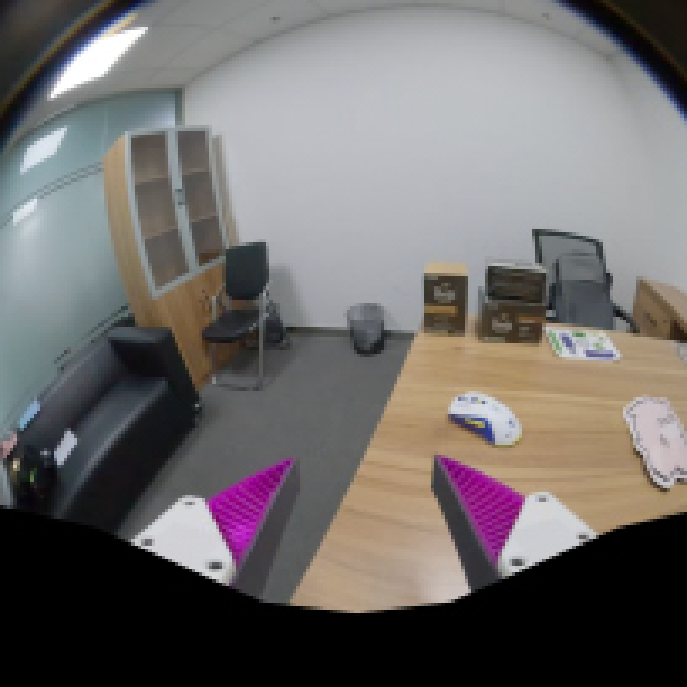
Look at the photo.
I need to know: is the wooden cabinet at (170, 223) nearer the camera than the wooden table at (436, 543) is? no
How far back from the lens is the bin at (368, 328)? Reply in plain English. The camera is separated from the bin at (368, 328) by 1.92 metres.
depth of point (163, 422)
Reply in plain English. The depth of point (163, 422) is 1.30 metres.
